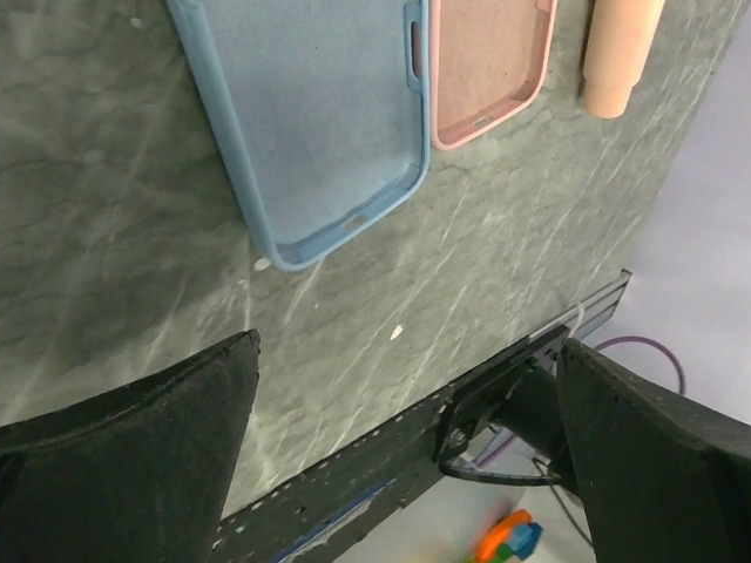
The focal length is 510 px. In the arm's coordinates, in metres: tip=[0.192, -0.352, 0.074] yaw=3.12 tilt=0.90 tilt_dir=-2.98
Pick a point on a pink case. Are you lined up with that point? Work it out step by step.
Pink case: at (492, 34)
Where the gripper would land if lowered straight down: (290, 268)
Gap right in the image ~ 0.112 m
Gap up in the image ~ 0.050 m
Image right, in the arm's axes = (cos(yaw), sin(yaw)) = (cos(3.12), sin(3.12)) = (-1.000, 0.022)
Image up, in the arm's axes = (-sin(yaw), cos(yaw)) = (-0.022, -1.000)
Move = gap right * image right + gap up * image up = 0.112 * (-1.000, 0.022) + 0.050 * (-0.022, -1.000) = (-0.113, -0.048) m
Target = tip + move = (0.192, -0.352) + (-0.113, -0.048) = (0.079, -0.400) m
Length of the move = sqrt((-0.113)**2 + (-0.048)**2) = 0.123 m
Lined up (within 0.02 m)? 0.123 >= 0.02, so no
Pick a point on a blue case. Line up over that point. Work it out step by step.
Blue case: at (309, 67)
Where the gripper would land if lowered straight down: (290, 268)
Gap right in the image ~ 0.025 m
Gap up in the image ~ 0.060 m
Image right, in the arm's axes = (cos(yaw), sin(yaw)) = (cos(3.12), sin(3.12)) = (-1.000, 0.022)
Image up, in the arm's axes = (-sin(yaw), cos(yaw)) = (-0.022, -1.000)
Move = gap right * image right + gap up * image up = 0.025 * (-1.000, 0.022) + 0.060 * (-0.022, -1.000) = (-0.026, -0.059) m
Target = tip + move = (0.192, -0.352) + (-0.026, -0.059) = (0.166, -0.411) m
Length of the move = sqrt((-0.026)**2 + (-0.059)**2) = 0.064 m
Lined up before moving (within 0.02 m)? 0.064 >= 0.02, so no
